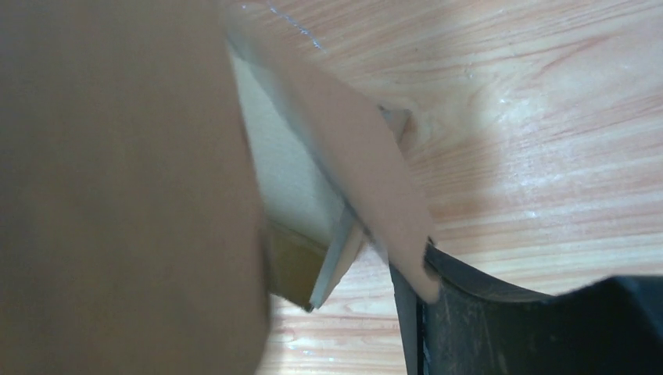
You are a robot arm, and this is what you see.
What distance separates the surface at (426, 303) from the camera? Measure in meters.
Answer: 0.087 m.
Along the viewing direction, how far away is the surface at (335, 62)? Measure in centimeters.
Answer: 17.4 cm.
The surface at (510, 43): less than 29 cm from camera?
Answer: Yep.
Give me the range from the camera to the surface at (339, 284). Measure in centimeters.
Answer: 19.8 cm.
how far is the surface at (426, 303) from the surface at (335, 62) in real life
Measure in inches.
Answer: 5.1 in.
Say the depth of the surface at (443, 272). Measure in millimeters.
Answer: 85 mm.
